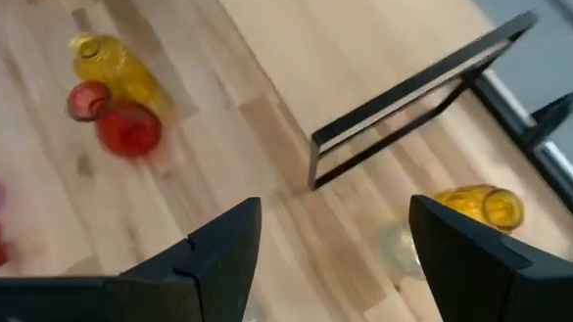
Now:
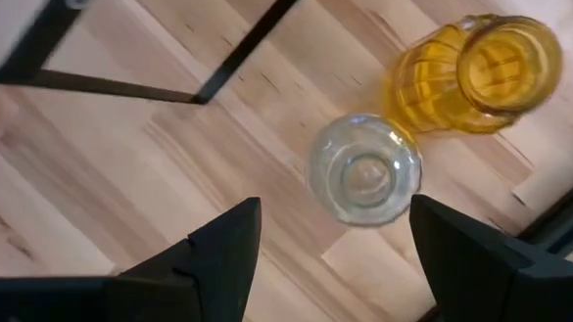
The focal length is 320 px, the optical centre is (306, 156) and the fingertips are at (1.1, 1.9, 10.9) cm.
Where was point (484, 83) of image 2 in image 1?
[494, 216]
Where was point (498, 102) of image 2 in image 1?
[500, 224]
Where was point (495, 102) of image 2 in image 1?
[499, 224]
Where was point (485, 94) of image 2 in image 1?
[494, 220]
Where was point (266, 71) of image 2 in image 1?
[355, 182]
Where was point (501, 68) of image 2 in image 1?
[501, 210]
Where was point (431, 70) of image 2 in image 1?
[466, 205]
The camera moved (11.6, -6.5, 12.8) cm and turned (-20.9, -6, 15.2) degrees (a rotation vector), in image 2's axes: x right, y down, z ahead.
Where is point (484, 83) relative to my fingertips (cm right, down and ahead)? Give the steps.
Match in image 1: (494, 216)
Lens distortion: small
Without the rotation = (494, 216) rotated by (20.9, 6, -15.2) degrees = (542, 37)
Shift in x = 542 - 484 = 58 px
Pixels from centre = 542 - 306 = 236 px
Depth = (focal length * move right - pixels from centre * move ahead) / shift = (320 * 11.6 - 236 * 12.8) / 58 = (3712 - 3020.8) / 58 = 691.2 / 58 = 11.9 cm
Right of the camera = (x - centre x) * depth / focal length = (484 - 306) * 11.9 / 320 = 6.6 cm
Down from the camera = (y - centre y) * depth / focal length = (83 - 156) * 11.9 / 320 = -2.7 cm
From the fingertips = (right, down, depth) - fingertips = (6.6, -2.7, 11.9) - (1.1, 1.9, 10.9) = (5.5, -4.6, 1.0) cm
Is that point where the fingertips would close? no
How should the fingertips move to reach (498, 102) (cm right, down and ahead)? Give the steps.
Match in image 1: (500, 224)
Lens distortion: small
Without the rotation = (500, 224) rotated by (20.9, 6, -15.2) degrees = (550, 44)
Shift in y = 44 - 102 = -58 px
Pixels from centre = 44 - 156 = -112 px
Depth = (focal length * move down - pixels from centre * move ahead) / shift = (320 * (-6.5) - (-112) * 12.8) / (-58) = (-2080 - (-1433.6)) / (-58) = -646.4 / (-58) = 11.1 cm
Right of the camera = (x - centre x) * depth / focal length = (498 - 306) * 11.1 / 320 = 6.7 cm
Down from the camera = (y - centre y) * depth / focal length = (102 - 156) * 11.1 / 320 = -1.9 cm
From the fingertips = (right, down, depth) - fingertips = (6.7, -1.9, 11.1) - (1.1, 1.9, 10.9) = (5.6, -3.8, 0.2) cm
Is that point where the fingertips would close? no
